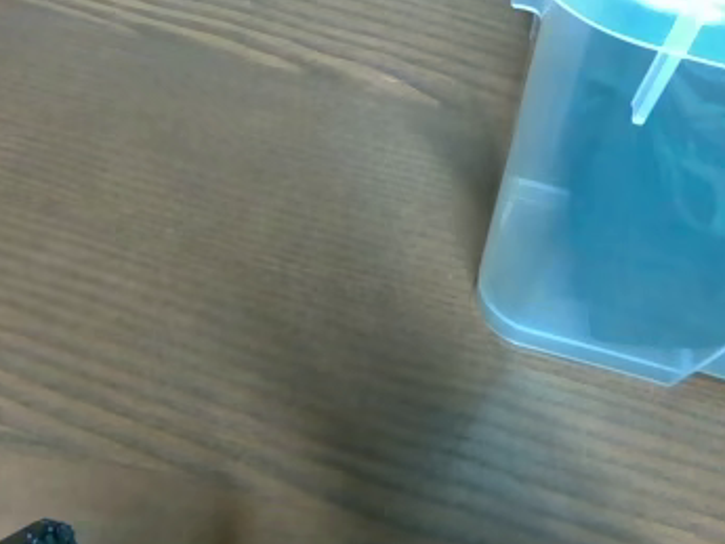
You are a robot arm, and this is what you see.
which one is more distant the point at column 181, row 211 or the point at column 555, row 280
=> point at column 181, row 211
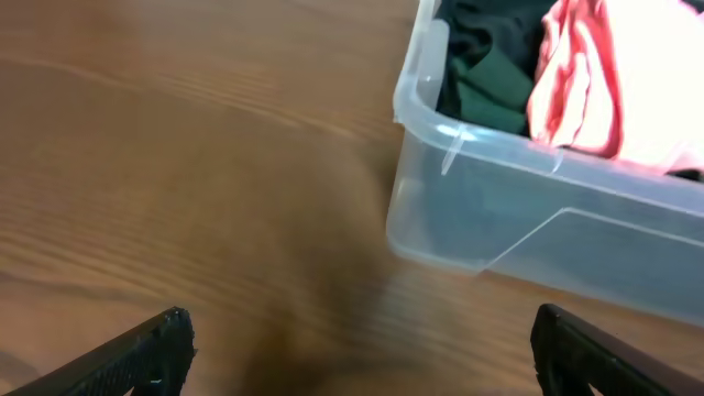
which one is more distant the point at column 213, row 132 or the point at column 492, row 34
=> point at column 213, row 132
